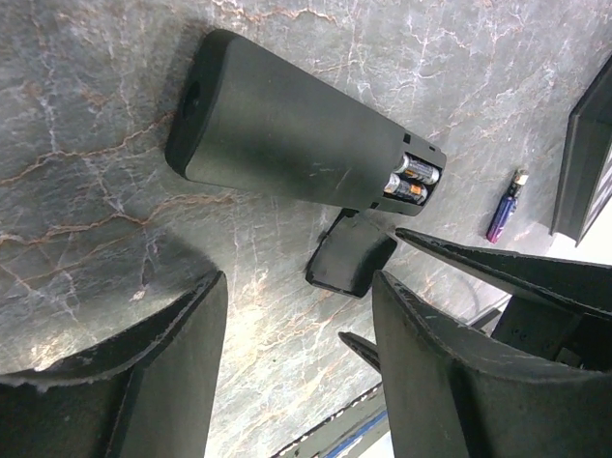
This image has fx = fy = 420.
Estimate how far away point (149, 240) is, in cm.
12.1
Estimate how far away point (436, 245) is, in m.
0.211
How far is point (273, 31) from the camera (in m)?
0.116
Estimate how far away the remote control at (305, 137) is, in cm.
12.6
